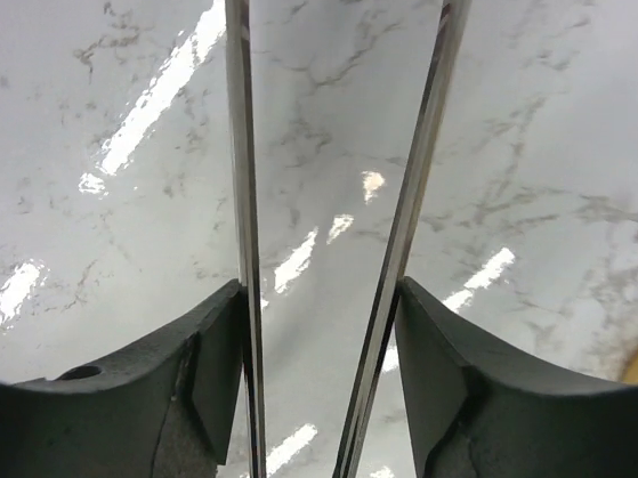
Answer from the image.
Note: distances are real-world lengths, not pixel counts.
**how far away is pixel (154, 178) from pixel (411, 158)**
0.103 metres

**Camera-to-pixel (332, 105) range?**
0.170 metres

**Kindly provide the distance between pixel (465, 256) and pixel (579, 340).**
0.085 metres

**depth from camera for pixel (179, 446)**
0.082 metres

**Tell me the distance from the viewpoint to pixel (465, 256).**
0.202 metres

